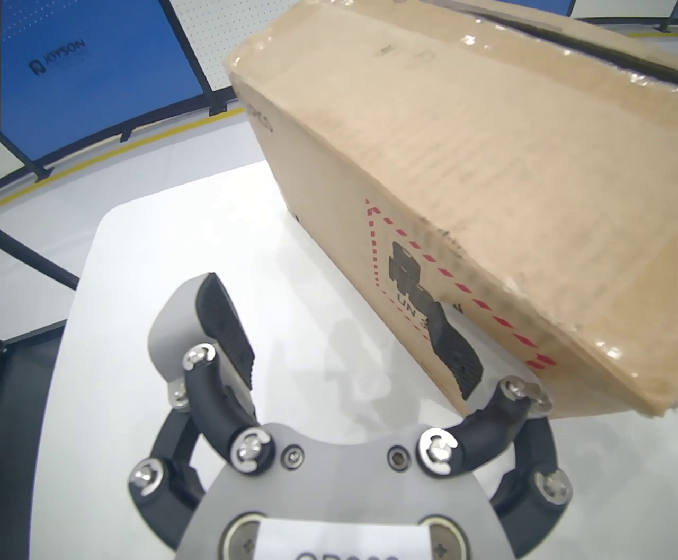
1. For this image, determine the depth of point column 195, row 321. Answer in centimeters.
Roughly 8.6 centimetres
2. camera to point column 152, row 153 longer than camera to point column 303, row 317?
Yes
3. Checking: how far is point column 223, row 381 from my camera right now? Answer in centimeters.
Roughly 7.9 centimetres
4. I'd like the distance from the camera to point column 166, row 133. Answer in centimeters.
Roughly 170.8 centimetres
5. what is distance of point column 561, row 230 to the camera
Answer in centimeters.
Roughly 8.1 centimetres
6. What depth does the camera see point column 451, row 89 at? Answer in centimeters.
Roughly 11.1 centimetres
